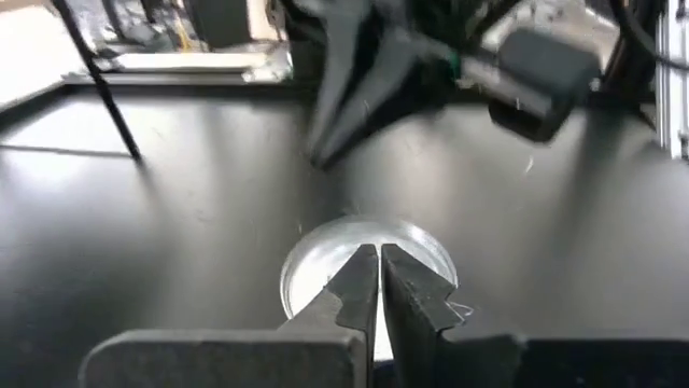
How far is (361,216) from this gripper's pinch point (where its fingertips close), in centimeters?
14.8

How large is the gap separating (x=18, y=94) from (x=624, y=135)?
0.721 m

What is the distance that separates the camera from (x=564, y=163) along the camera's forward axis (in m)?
0.297

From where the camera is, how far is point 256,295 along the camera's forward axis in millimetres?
208

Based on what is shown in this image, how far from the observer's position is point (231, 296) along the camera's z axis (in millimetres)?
208

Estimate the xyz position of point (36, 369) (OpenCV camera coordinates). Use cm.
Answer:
(-16.2, 8.9, 18.0)

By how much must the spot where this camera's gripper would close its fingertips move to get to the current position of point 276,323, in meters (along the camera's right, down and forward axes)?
(-0.050, 0.051, 0.083)

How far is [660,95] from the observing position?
32.2 centimetres

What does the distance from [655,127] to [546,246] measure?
231 mm

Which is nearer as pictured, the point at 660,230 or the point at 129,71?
the point at 660,230

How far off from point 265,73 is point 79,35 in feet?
0.685

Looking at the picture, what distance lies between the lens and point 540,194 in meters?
0.266

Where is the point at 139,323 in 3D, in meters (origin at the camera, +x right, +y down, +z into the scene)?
(-0.119, 0.072, 0.197)

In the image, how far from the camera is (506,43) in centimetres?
14.7

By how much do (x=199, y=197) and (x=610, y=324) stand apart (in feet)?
0.945

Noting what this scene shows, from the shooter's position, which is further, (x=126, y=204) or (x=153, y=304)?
(x=126, y=204)

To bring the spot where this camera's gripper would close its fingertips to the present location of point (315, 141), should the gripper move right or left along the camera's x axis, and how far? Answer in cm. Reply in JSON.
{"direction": "left", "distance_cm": 2.7}

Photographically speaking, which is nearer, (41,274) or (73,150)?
(41,274)

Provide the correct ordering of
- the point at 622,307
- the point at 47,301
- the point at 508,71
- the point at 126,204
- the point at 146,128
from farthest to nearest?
the point at 146,128
the point at 126,204
the point at 47,301
the point at 622,307
the point at 508,71

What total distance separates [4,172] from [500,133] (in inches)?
19.12

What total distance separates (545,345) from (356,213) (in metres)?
0.225

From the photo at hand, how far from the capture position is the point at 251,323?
19.3 centimetres

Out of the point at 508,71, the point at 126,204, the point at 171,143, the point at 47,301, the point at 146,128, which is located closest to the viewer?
the point at 508,71

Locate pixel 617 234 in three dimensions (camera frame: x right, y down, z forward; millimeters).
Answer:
(180, 25, 230)

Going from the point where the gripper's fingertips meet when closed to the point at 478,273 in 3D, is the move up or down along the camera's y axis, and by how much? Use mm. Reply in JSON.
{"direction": "down", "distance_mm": 27}

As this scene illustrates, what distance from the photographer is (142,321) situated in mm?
198

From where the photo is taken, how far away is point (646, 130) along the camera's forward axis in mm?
334
